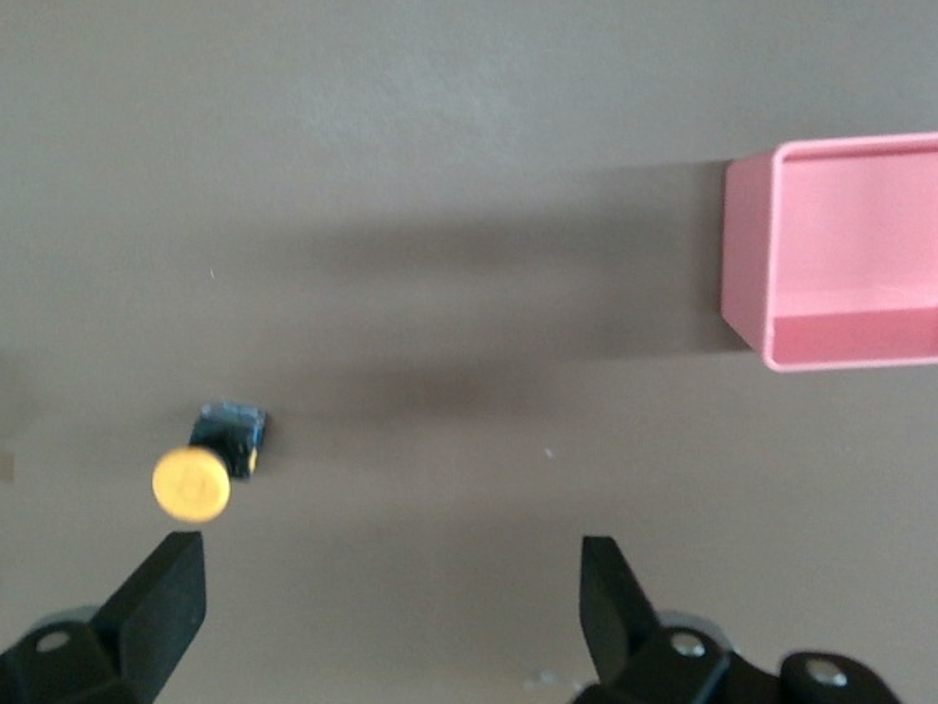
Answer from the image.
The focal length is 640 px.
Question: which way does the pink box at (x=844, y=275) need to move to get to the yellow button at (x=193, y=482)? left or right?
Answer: left

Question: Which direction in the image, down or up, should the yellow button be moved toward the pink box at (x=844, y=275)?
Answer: up

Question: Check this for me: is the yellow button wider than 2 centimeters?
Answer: yes

